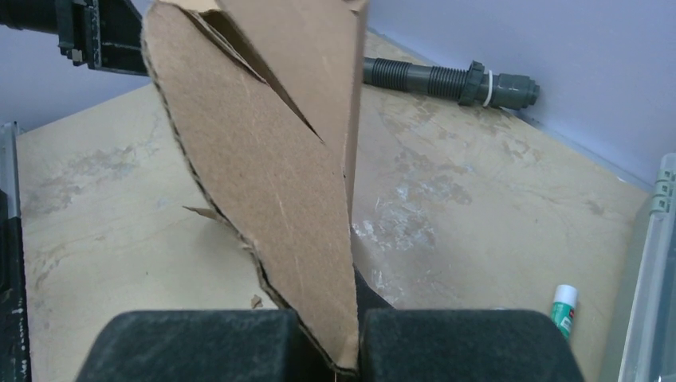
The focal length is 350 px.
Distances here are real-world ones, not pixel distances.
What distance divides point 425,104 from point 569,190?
9.98 inches

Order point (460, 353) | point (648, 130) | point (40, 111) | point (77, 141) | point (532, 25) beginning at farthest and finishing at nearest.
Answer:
1. point (40, 111)
2. point (77, 141)
3. point (532, 25)
4. point (648, 130)
5. point (460, 353)

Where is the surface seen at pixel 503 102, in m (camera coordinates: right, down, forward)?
(0.245, -0.145, 0.532)

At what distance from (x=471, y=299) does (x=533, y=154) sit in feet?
0.81

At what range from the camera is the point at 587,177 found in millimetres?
458

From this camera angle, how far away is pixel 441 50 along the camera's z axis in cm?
65.5

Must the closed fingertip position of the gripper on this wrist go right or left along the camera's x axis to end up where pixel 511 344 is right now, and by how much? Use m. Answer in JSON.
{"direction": "right", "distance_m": 0.017}

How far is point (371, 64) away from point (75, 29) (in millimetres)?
421

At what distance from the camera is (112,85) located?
26.74 inches

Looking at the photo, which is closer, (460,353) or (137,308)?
(460,353)

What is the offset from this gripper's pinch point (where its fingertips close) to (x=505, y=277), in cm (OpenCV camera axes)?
(17.9, 6.4, 23.3)

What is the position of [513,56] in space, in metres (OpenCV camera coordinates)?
(0.266, -0.219, 0.540)

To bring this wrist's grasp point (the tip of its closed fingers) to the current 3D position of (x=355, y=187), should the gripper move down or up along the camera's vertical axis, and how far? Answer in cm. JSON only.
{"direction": "up", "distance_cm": 3.8}

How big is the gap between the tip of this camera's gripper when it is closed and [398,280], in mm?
259

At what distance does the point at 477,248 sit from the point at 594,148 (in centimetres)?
25.9

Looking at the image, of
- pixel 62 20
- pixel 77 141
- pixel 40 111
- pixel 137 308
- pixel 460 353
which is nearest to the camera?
pixel 460 353

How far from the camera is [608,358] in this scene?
295 millimetres

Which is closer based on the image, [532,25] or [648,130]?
[648,130]

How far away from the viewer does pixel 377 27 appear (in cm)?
77.7

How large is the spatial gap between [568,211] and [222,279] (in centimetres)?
43.2

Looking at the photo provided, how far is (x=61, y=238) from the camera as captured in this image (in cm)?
46.9

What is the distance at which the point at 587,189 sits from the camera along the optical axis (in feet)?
1.46

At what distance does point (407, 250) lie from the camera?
41.4cm

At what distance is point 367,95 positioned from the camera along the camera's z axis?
0.61 metres

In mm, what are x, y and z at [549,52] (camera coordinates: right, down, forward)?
(294, -206, 492)

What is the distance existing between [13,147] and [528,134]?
0.86 m

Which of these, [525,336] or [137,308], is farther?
[137,308]
